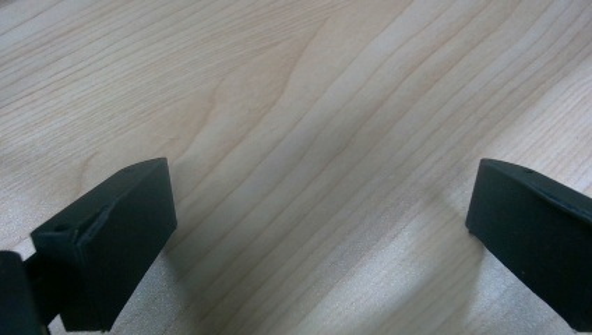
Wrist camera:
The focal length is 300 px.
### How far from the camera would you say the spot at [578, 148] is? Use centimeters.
Approx. 12 centimeters.

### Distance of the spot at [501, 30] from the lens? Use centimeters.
Approx. 14 centimeters.

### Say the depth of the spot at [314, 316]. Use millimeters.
Approx. 101 millimeters.

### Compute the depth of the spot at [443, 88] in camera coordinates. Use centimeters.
Approx. 13 centimeters.

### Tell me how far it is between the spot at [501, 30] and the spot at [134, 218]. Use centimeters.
Approx. 17 centimeters.

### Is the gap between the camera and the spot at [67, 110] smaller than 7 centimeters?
Nope.

